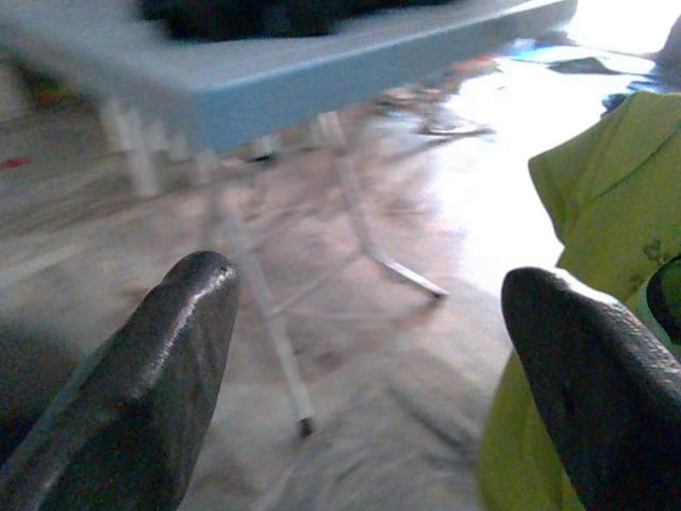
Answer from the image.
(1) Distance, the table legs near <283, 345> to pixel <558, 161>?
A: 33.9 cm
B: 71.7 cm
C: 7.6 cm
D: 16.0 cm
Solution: B
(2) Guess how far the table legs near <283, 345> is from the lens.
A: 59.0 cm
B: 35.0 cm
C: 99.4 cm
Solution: C
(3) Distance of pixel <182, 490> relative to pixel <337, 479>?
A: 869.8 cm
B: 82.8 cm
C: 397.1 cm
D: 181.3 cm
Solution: B
